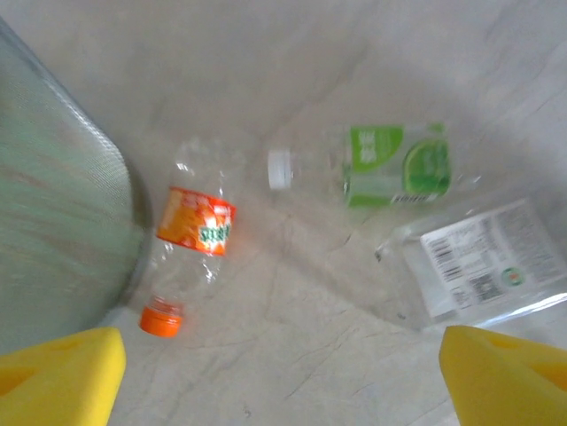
**Question:** Looking at this photo, what's the depth of the surface at column 543, row 253 (cm)?
**Answer:** 23.9 cm.

**Question:** If I'm looking through this camera, how far away is the white bottle at column 483, row 266 (cm)?
**Answer:** 23.9 cm.

**Question:** Along the viewing direction, how far away is the surface at column 31, row 114 (cm)?
**Answer:** 15.8 cm.

**Question:** Which of these is closer to the viewer: the orange bottle at column 195, row 222 or the bin at column 52, row 203?
**Answer:** The bin.

**Question:** Farther one, the green bottle at column 389, row 164 or the counter at column 293, row 53?
**Answer:** The counter.

**Question:** Work out how far the surface at column 356, row 162 is from the camera's viewpoint. Report lengths in cm.
**Answer:** 26.0 cm.

